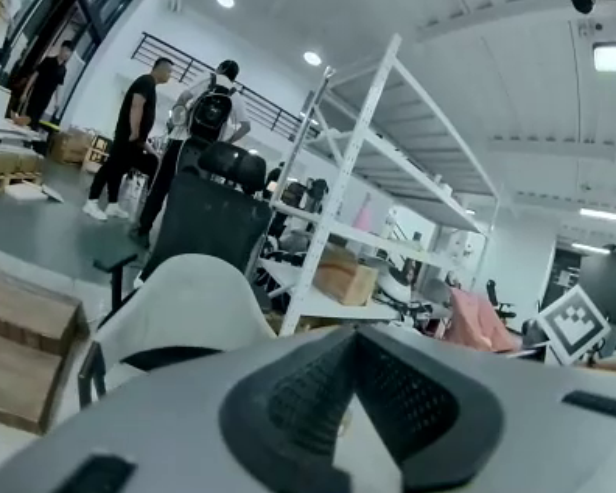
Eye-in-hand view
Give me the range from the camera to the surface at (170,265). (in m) About 0.61 metres from the camera.
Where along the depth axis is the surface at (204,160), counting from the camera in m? 1.07 metres, roughly.
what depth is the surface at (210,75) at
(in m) It's 1.58 metres away.
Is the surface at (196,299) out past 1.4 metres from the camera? no
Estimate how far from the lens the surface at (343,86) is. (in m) About 1.24 metres from the camera.
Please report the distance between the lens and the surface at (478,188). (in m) It's 1.91 metres away.
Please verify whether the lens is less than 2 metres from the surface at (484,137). no
